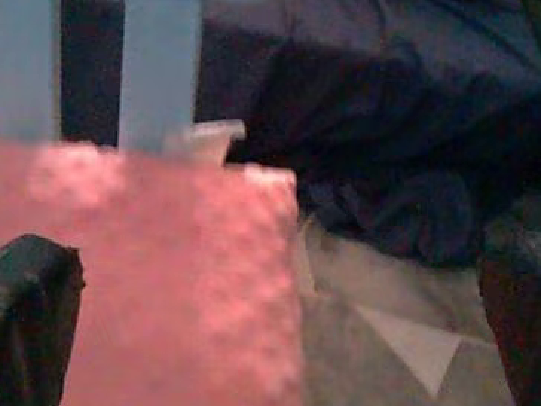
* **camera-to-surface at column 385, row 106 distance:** 85.2 centimeters
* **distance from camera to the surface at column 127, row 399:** 25.1 centimeters
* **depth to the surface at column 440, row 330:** 79.4 centimeters
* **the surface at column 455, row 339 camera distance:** 78.9 centimeters
